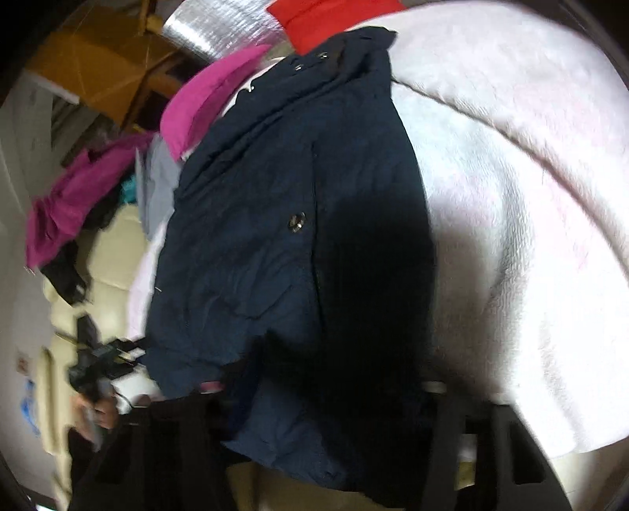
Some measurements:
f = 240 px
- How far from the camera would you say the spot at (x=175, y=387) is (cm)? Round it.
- 22 cm
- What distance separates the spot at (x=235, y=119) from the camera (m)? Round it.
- 0.27 m
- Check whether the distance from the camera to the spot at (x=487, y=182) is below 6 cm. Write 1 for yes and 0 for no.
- 0
